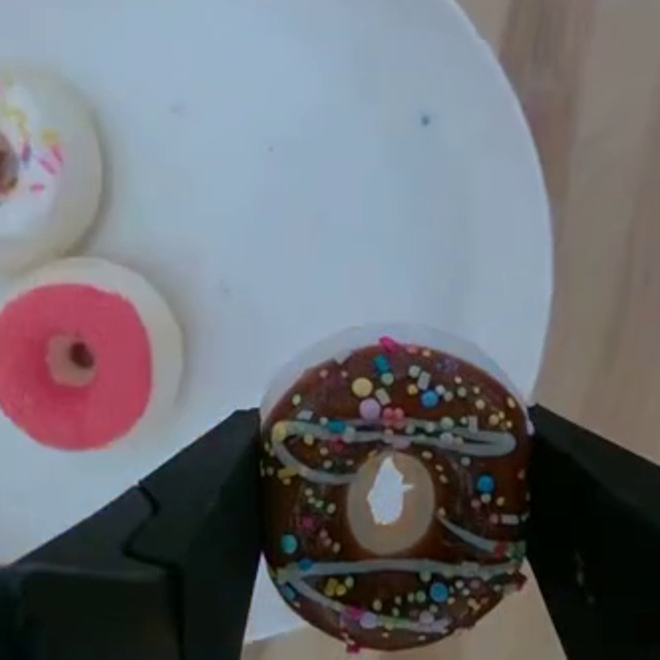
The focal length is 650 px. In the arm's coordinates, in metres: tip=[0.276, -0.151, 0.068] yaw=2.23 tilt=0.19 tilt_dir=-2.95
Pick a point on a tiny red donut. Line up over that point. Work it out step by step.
Tiny red donut: pixel (78, 360)
Where the gripper would land: (380, 420)
Gap right in the image ≈ -0.066 m
Gap up in the image ≈ -0.004 m
Image right, in the arm's axes = (cos(yaw), sin(yaw)) = (cos(2.23), sin(2.23)) = (-0.612, 0.790)
Image up, in the arm's axes = (-sin(yaw), cos(yaw)) = (-0.790, -0.612)
Move = gap right × image right + gap up × image up = -0.066 × (-0.612, 0.790) + (-0.004) × (-0.790, -0.612) = (0.044, -0.050) m
New position = tip + move = (0.276, -0.151) + (0.044, -0.050) = (0.320, -0.201) m
Distance to move = √(0.044² + (-0.050)²) = 0.067 m
Already lined up (within 0.02 m)? 0.067 ≥ 0.02, so no
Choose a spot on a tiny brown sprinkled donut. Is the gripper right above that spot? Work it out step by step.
Tiny brown sprinkled donut: pixel (398, 492)
Where the gripper would land: (380, 420)
Gap right in the image ≈ -0.001 m
Gap up in the image ≈ -0.003 m
Image right, in the arm's axes = (cos(yaw), sin(yaw)) = (cos(2.23), sin(2.23)) = (-0.612, 0.790)
Image up, in the arm's axes = (-sin(yaw), cos(yaw)) = (-0.790, -0.612)
Move = gap right × image right + gap up × image up = -0.001 × (-0.612, 0.790) + (-0.003) × (-0.790, -0.612) = (0.003, 0.001) m
New position = tip + move = (0.276, -0.151) + (0.003, 0.001) = (0.279, -0.150) m
Distance to move = √(0.003² + 0.001²) = 0.003 m
Lined up (within 0.02 m)? 0.003 < 0.02, so yes
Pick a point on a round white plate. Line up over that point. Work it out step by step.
Round white plate: pixel (336, 124)
Where the gripper would land: (380, 420)
Gap right in the image ≈ -0.001 m
Gap up in the image ≈ 0.055 m
Image right, in the arm's axes = (cos(yaw), sin(yaw)) = (cos(2.23), sin(2.23)) = (-0.612, 0.790)
Image up, in the arm's axes = (-sin(yaw), cos(yaw)) = (-0.790, -0.612)
Move = gap right × image right + gap up × image up = -0.001 × (-0.612, 0.790) + 0.055 × (-0.790, -0.612) = (-0.043, -0.034) m
New position = tip + move = (0.276, -0.151) + (-0.043, -0.034) = (0.233, -0.185) m
Distance to move = √((-0.043)² + (-0.034)²) = 0.055 m
Already lined up (within 0.02 m)? 0.055 ≥ 0.02, so no
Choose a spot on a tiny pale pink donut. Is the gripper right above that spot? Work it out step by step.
Tiny pale pink donut: pixel (60, 410)
Where the gripper would land: (380, 420)
Gap right in the image ≈ -0.070 m
Gap up in the image ≈ -0.015 m
Image right, in the arm's axes = (cos(yaw), sin(yaw)) = (cos(2.23), sin(2.23)) = (-0.612, 0.790)
Image up, in the arm's axes = (-sin(yaw), cos(yaw)) = (-0.790, -0.612)
Move = gap right × image right + gap up × image up = -0.070 × (-0.612, 0.790) + (-0.015) × (-0.790, -0.612) = (0.055, -0.046) m
New position = tip + move = (0.276, -0.151) + (0.055, -0.046) = (0.331, -0.197) m
Distance to move = √(0.055² + (-0.046)²) = 0.072 m
Lined up (within 0.02 m)? 0.072 ≥ 0.02, so no
